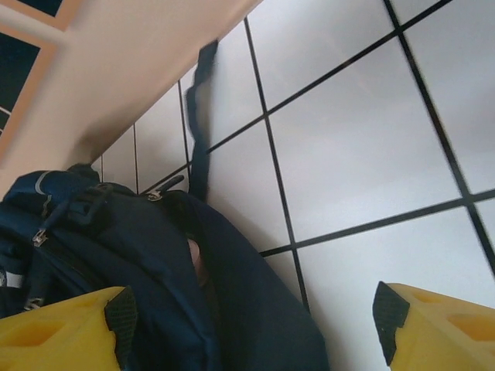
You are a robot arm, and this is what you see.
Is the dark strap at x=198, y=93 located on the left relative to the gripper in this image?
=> yes
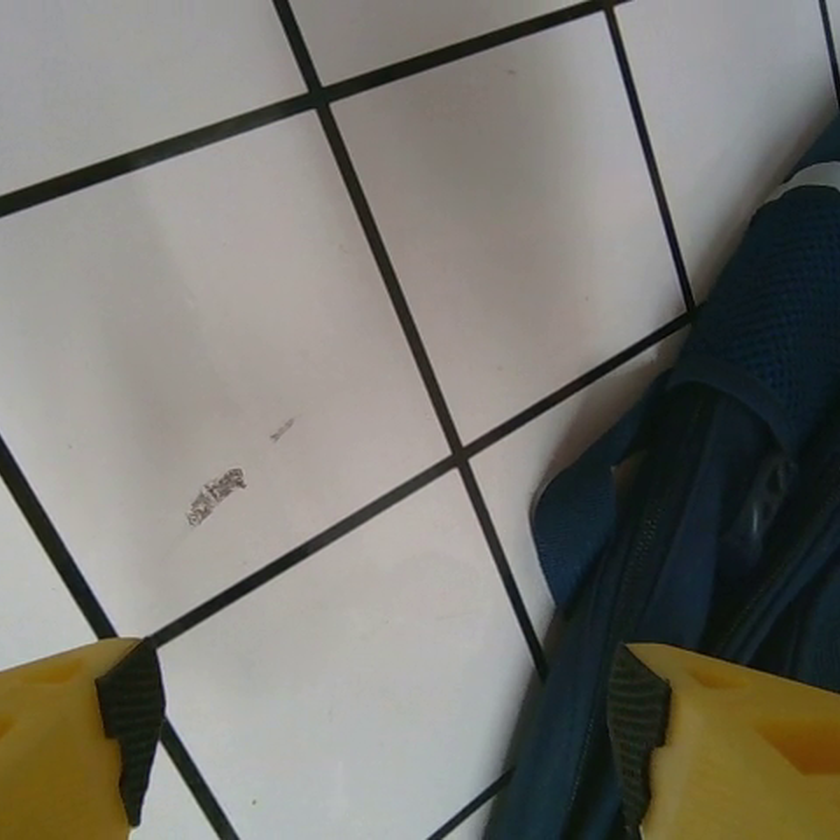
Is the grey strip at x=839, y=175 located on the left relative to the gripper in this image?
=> no
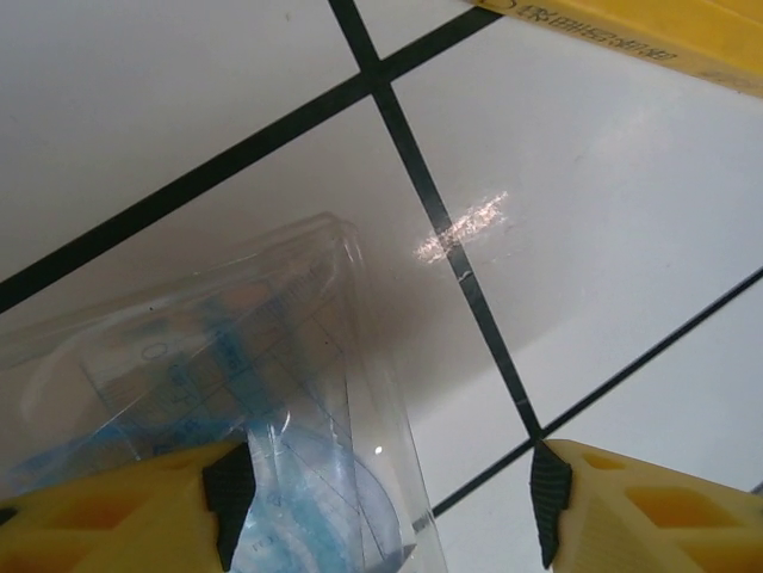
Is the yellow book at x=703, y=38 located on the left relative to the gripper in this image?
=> no
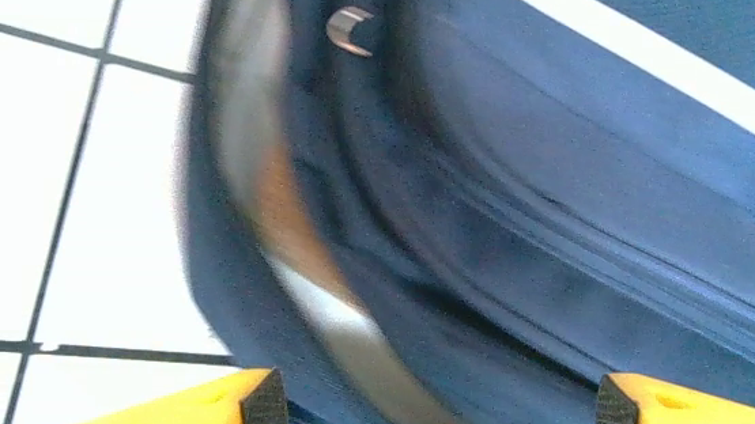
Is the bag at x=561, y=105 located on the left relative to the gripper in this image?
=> no
